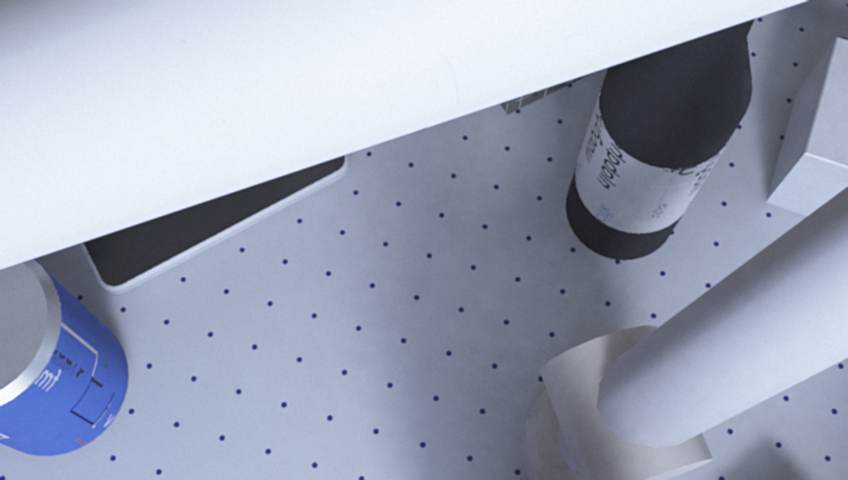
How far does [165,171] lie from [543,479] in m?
0.361

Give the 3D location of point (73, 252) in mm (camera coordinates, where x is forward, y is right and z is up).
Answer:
(540, -188, -7)

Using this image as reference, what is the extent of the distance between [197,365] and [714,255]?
0.913ft

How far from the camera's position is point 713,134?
0.406m

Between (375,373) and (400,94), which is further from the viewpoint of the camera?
(375,373)

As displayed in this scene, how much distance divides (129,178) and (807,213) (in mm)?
475

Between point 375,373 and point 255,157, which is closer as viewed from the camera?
point 255,157

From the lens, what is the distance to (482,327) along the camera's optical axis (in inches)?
20.64

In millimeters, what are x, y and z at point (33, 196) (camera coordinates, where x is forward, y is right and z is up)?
(137, -53, 6)

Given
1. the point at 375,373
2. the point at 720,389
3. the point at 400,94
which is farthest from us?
the point at 375,373

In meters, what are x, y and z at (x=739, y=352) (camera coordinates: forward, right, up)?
(0.311, 0.097, -0.035)

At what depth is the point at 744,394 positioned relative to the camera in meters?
0.326

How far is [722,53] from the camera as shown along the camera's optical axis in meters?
0.371

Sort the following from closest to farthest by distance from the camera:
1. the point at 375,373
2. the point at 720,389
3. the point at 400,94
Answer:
1. the point at 400,94
2. the point at 720,389
3. the point at 375,373

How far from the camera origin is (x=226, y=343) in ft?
1.711

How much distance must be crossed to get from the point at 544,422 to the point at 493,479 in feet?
0.153

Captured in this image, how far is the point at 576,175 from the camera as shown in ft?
1.664

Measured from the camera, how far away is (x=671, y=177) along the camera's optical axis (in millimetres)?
438

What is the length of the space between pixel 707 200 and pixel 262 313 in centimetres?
24.8

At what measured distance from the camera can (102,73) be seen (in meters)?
0.128

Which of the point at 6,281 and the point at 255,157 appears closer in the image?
the point at 255,157

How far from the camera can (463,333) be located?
0.523m

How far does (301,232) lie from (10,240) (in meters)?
0.398
